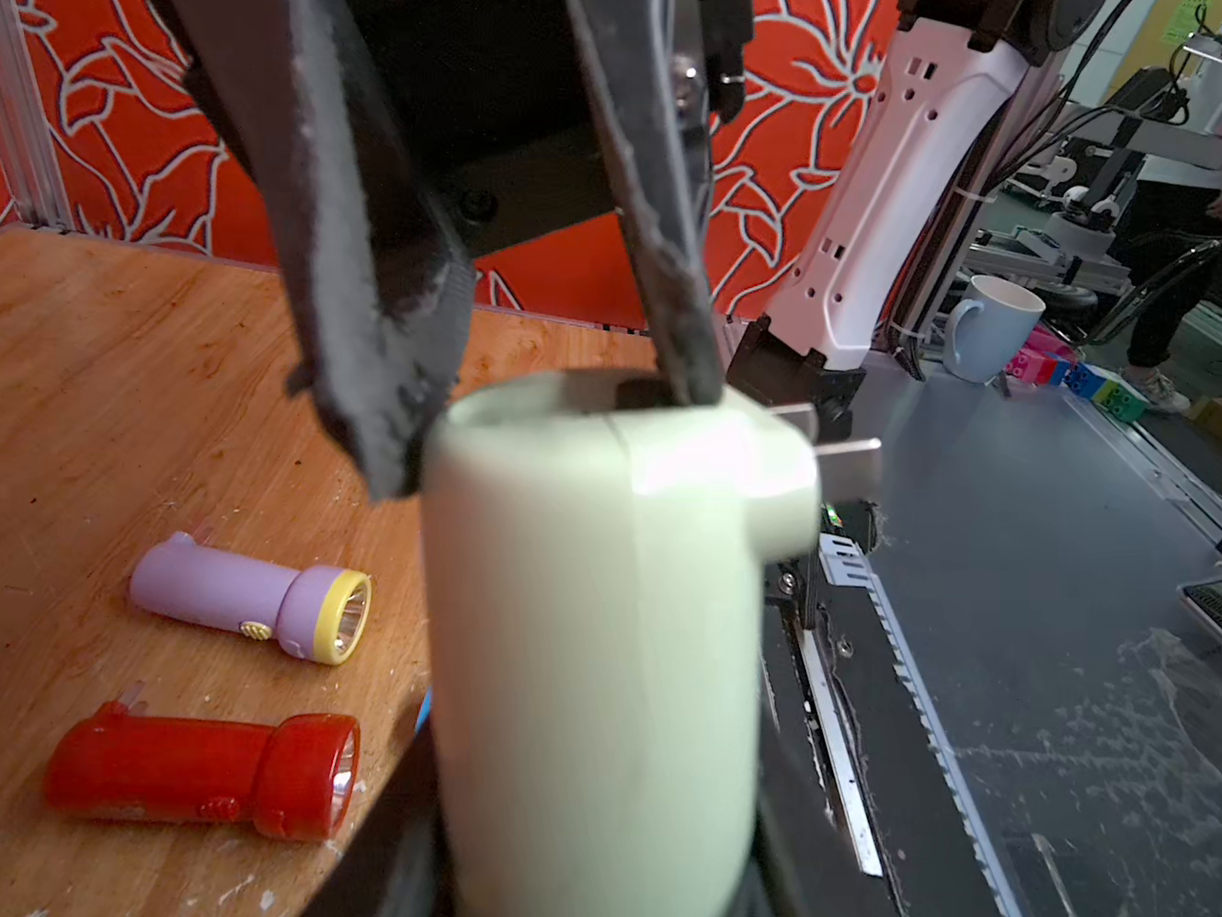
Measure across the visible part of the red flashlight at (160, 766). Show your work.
Real span ≈ 12.7 cm
Edge pixels: (50, 760), (354, 779)
Span in pixels = √((354 - 50)² + (779 - 760)²) = 305 px
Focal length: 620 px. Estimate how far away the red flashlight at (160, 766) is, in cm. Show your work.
Depth = focal length · real span / span in pixels = 620 · 12.7 / 305 = 25.8 cm
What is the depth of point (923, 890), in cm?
30.8
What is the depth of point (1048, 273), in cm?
115.0
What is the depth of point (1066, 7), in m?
0.30
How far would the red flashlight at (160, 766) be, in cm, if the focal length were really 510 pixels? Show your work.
Depth = focal length · real span / span in pixels = 510 · 12.7 / 305 = 21.2 cm
